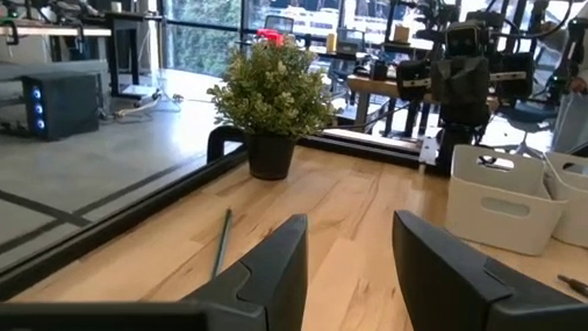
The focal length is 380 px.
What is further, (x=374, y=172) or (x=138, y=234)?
(x=374, y=172)

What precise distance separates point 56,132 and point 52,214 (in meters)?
1.434

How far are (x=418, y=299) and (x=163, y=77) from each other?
5.185m

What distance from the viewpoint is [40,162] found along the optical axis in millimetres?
2982

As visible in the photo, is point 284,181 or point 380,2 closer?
point 284,181

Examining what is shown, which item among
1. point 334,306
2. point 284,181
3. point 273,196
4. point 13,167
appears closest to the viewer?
point 334,306

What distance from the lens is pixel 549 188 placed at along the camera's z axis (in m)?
0.535

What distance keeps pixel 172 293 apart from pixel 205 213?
0.157 meters

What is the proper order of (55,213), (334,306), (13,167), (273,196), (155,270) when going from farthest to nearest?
(13,167), (55,213), (273,196), (155,270), (334,306)

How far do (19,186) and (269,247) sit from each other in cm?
309.7

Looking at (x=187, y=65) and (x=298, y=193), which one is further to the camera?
(x=187, y=65)

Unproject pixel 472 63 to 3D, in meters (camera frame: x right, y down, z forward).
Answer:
(0.249, -0.143, 0.511)

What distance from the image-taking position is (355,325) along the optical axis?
336 mm

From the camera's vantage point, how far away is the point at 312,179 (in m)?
0.644

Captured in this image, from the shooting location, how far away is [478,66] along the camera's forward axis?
49.5 centimetres

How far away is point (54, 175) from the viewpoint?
2783 mm

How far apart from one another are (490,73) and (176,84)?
475.7 centimetres

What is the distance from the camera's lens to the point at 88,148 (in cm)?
336.9

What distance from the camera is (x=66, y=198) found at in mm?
2485

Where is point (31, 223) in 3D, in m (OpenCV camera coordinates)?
(-1.465, 0.325, 2.174)

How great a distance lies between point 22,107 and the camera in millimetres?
3793

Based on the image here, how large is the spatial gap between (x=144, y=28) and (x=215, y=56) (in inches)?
35.53

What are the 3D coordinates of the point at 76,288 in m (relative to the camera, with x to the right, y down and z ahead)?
(-0.200, 0.113, 0.355)
